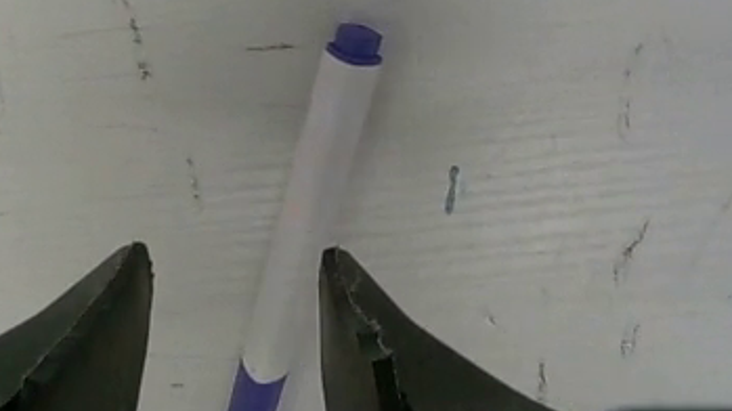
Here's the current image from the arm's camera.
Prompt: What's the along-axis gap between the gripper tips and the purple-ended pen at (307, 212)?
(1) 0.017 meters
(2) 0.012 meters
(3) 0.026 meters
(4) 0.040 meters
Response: 4

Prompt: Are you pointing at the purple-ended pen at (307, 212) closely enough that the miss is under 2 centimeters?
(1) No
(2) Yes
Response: 1

